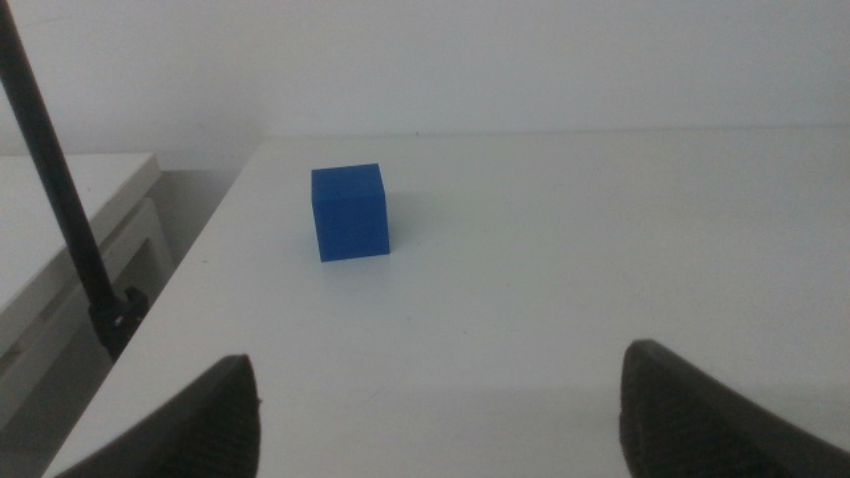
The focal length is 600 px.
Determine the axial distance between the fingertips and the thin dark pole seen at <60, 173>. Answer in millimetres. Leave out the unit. 325
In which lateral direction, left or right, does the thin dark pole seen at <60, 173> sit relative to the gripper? left
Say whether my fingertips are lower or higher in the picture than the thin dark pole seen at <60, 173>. lower
